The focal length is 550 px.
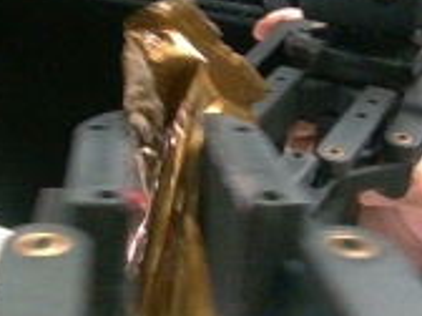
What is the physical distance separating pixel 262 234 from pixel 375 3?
154mm

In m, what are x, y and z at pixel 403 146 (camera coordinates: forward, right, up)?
(0.179, 0.057, 0.004)

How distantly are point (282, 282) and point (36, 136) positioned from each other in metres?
1.118

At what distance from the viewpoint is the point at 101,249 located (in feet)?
0.261

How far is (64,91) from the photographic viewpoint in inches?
43.22

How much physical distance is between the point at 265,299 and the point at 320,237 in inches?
0.49

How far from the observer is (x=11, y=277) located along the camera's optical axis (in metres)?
0.063

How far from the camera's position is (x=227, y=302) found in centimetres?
8.5

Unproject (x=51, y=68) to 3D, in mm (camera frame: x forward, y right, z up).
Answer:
(1097, -333, 187)

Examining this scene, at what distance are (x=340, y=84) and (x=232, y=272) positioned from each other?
14.7 cm

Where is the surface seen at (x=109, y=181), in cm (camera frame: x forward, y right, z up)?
(8.4, -1.6, -0.4)

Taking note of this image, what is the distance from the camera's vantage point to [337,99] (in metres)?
0.216

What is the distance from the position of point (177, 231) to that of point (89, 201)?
2.4 cm

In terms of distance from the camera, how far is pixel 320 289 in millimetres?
70

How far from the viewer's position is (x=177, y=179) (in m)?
0.098

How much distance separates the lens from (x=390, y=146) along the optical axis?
0.181 metres

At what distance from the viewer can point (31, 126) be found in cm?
112.6

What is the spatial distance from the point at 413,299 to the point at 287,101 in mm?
153
